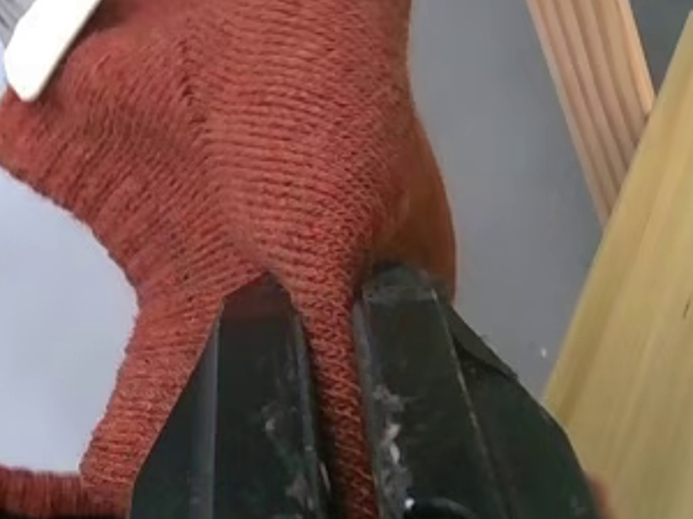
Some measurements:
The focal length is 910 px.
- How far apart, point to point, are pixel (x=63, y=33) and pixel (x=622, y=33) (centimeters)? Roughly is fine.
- 41 centimeters
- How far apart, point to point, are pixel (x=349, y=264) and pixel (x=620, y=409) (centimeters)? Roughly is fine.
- 27 centimeters
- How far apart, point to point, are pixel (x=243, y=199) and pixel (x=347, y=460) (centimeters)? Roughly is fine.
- 3 centimeters
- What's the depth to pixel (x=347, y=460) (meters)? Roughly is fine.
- 0.08 meters
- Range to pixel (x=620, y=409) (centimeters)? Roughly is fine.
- 34 centimeters
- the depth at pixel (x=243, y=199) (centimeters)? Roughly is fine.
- 10 centimeters
